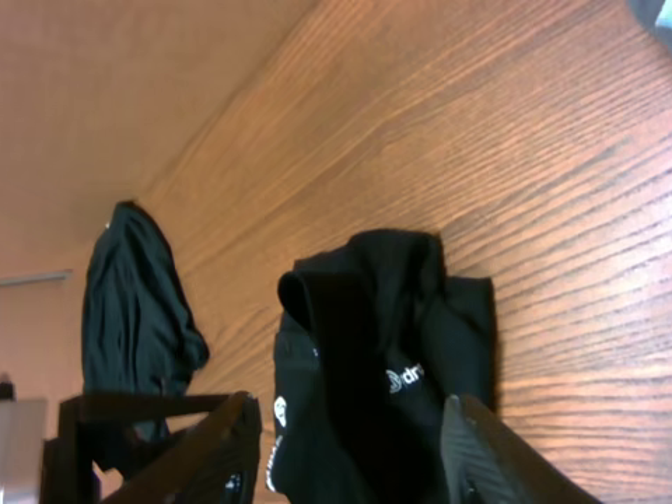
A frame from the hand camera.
Q: Next: depth of point <16, 214> minus depth of point <419, 284>. Measure in cm. Answer in JSON.
A: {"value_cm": 34.7}
Q: Distance from camera to point <476, 27>: does it exceed 78 centimeters? Answer in JSON.
A: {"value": false}
Q: Depth to point <534, 290>, please. Measure in cm. Answer in JSON.
A: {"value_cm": 29.4}
Q: Need to know how much deeper point <233, 387> is than point <567, 179>. Measure in cm. Answer in JSON.
A: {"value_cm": 26.9}
Q: distance from camera to point <583, 255> in cm? Answer in JSON.
A: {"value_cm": 27.2}
Q: Estimate how far point <419, 284> lies from point <567, 179> in the physical scene. Measure in cm. Answer in JSON.
A: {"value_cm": 11.9}
